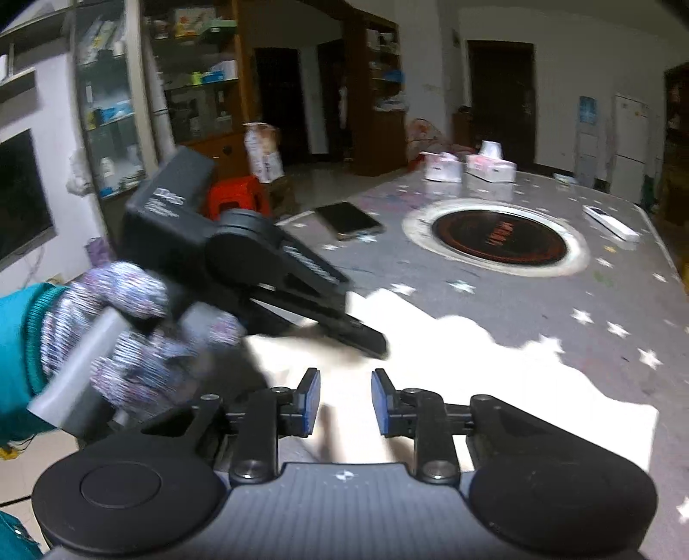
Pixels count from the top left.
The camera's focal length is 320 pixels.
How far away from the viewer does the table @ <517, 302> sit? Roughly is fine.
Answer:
31 centimetres or so.
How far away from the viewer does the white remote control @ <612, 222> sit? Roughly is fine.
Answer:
47 centimetres or so.
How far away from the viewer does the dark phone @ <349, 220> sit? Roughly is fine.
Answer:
52 centimetres or so.
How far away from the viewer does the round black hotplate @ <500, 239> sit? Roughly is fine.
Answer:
46 centimetres or so.
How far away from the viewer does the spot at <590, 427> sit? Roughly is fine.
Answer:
16 centimetres or so.
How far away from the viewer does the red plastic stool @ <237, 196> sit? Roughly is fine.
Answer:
190 centimetres or so.
